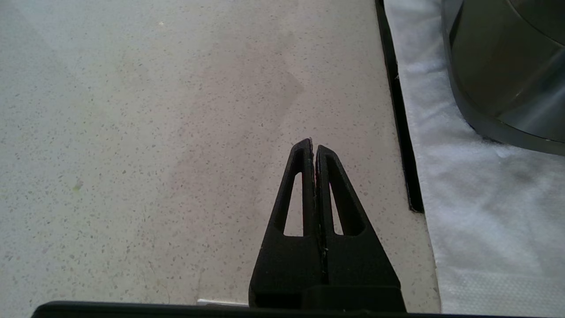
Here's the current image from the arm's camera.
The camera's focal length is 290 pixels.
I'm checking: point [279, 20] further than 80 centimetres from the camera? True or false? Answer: false
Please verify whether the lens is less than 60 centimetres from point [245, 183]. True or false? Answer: true
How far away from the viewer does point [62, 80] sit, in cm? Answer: roughly 38.6 centimetres
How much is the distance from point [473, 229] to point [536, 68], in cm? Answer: roughly 15.6 centimetres
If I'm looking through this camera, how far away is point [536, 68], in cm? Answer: roughly 23.7 centimetres
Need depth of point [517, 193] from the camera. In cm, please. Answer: roughly 30.7 centimetres
